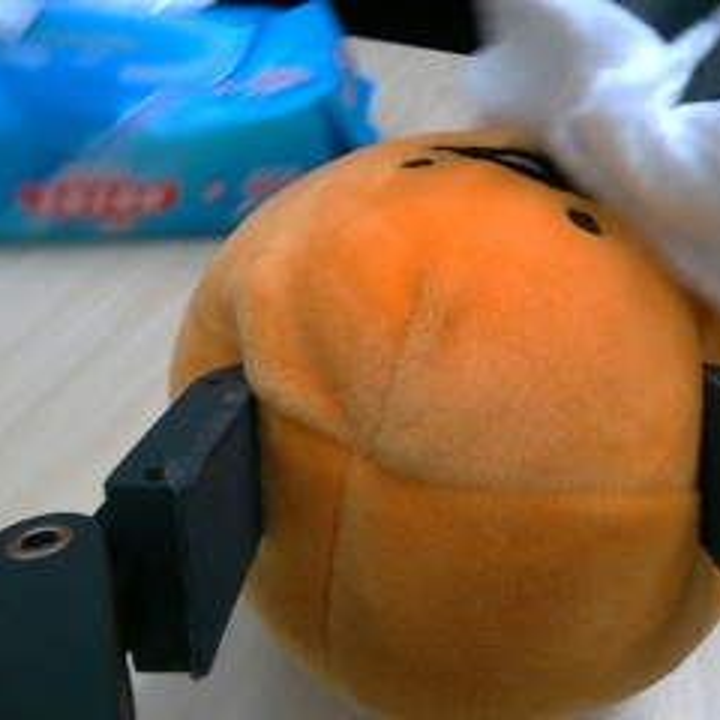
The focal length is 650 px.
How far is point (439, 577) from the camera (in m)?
0.08
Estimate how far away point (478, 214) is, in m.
0.08
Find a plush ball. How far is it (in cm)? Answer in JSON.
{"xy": [472, 340], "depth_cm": 7.6}
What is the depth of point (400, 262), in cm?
8.1
